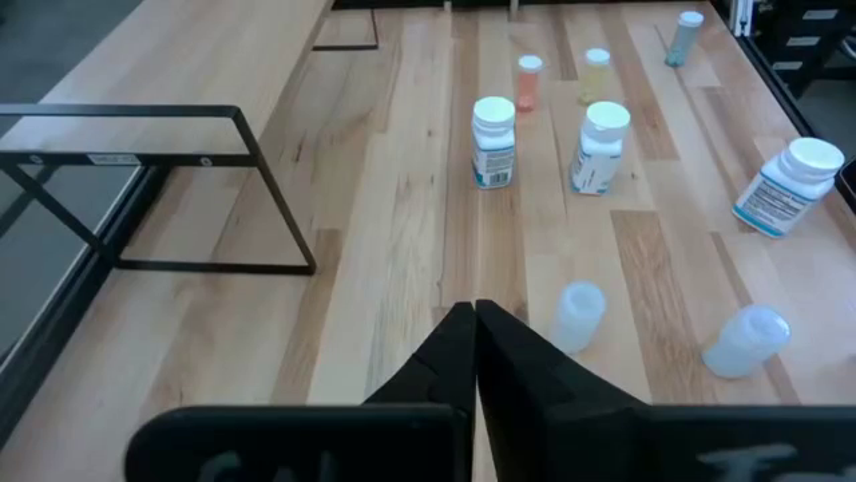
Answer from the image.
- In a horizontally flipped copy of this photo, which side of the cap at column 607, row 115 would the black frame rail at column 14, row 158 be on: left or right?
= right
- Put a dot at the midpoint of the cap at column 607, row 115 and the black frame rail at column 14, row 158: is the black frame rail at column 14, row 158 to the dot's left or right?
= left
